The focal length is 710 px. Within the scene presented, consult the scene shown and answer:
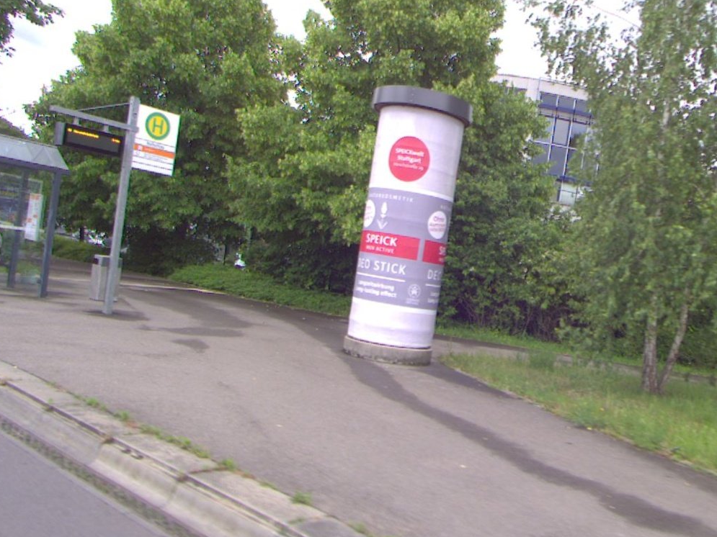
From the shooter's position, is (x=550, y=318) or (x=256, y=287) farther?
(x=256, y=287)

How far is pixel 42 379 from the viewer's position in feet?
23.0

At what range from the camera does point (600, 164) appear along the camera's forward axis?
38.6 feet

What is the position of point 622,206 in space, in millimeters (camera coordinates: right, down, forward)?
(3913, -908, 10131)

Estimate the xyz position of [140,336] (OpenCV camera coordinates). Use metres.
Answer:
(-2.92, 0.91, 10.36)

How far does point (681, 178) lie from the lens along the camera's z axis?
8884 millimetres

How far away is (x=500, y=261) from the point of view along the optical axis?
64.2ft

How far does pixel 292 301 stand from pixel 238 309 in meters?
4.36

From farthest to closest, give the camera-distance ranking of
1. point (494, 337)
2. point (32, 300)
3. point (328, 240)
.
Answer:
point (328, 240) → point (494, 337) → point (32, 300)

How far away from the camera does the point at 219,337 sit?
1139 centimetres

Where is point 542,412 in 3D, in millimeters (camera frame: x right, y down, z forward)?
(2230, 1693, 8392)

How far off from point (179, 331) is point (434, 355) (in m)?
4.55

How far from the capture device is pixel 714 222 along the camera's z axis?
9600mm

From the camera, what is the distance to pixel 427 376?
1029 cm

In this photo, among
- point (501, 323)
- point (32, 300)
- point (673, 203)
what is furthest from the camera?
point (501, 323)

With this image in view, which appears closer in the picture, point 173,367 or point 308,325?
point 173,367

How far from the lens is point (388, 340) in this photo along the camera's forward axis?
36.6 ft

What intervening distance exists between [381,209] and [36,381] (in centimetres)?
576

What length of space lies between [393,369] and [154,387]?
409cm

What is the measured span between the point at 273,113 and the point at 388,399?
14.8 meters

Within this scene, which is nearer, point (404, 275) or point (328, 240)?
point (404, 275)

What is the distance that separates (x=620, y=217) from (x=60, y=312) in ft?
29.2

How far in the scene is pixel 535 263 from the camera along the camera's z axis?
764 inches
